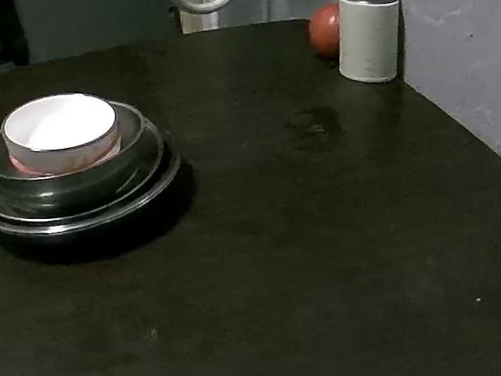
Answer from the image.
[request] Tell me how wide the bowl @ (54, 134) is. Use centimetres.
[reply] 8.1
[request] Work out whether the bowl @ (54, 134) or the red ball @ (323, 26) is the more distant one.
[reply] red ball
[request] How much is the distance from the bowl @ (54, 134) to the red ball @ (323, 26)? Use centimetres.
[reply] 37.5
